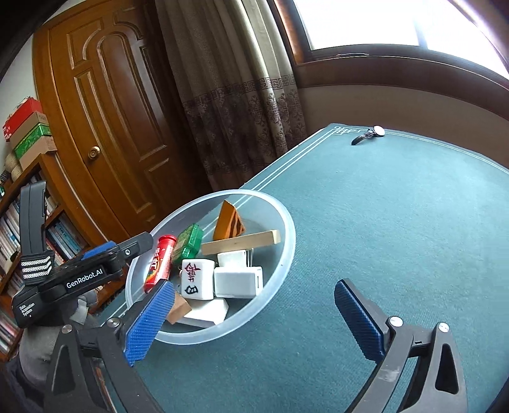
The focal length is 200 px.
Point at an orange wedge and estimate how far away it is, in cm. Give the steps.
Location: (227, 224)
Endpoints: (217, 219), (245, 228)
Apparent size = √((245 − 217)² + (228 − 219)²) = 29 px
True size ≈ 3.9 cm
Depth = focal length × true size / apparent size = 200 × 3.9 / 29 = 26.9 cm
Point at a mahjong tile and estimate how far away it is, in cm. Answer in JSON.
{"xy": [197, 278], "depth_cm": 17.3}
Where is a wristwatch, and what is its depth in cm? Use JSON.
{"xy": [369, 133], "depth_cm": 36.8}
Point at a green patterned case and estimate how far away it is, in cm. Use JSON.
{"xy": [189, 243], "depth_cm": 23.2}
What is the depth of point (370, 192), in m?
0.246
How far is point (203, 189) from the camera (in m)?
1.250
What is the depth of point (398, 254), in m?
0.164
